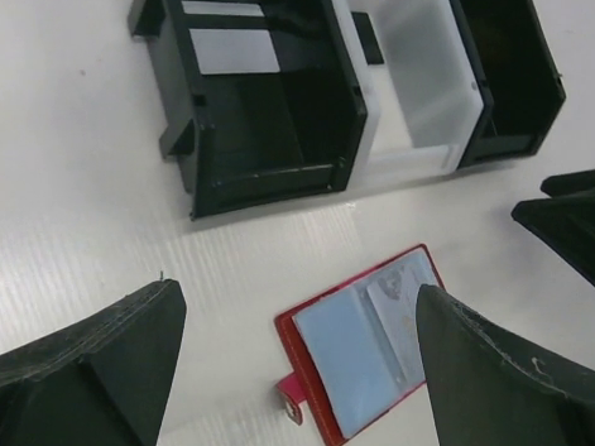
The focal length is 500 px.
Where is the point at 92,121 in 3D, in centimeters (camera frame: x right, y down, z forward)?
(-13.2, -6.5, 32.3)

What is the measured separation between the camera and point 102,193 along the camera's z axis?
0.315 m

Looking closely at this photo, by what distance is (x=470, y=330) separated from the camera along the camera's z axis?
0.100 m

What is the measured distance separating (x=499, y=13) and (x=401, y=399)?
37.5 centimetres

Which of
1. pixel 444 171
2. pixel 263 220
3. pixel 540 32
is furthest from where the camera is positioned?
pixel 540 32

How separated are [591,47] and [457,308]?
2.333 feet

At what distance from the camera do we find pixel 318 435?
0.342 meters

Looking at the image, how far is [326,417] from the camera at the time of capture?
342 millimetres

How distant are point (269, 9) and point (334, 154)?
0.439ft

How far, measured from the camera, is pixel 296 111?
1.270 ft

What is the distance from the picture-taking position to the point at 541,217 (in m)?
0.321

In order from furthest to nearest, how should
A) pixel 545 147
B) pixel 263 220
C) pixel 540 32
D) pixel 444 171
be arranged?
pixel 545 147 → pixel 540 32 → pixel 444 171 → pixel 263 220

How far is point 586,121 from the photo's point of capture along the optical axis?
0.609 metres

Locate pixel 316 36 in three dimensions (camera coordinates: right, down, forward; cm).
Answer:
(1.4, -13.2, 35.3)

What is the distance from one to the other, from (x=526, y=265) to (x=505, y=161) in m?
0.111

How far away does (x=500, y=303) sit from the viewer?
0.457m

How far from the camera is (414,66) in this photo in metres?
0.436

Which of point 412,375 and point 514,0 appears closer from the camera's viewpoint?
point 412,375

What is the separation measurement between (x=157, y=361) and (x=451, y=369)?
2.82 inches

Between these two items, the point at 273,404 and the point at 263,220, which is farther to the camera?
the point at 263,220

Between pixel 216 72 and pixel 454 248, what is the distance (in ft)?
0.831

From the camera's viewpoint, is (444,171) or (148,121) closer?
(148,121)

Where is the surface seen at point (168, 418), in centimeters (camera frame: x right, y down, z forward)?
(-7.8, 11.9, 29.9)
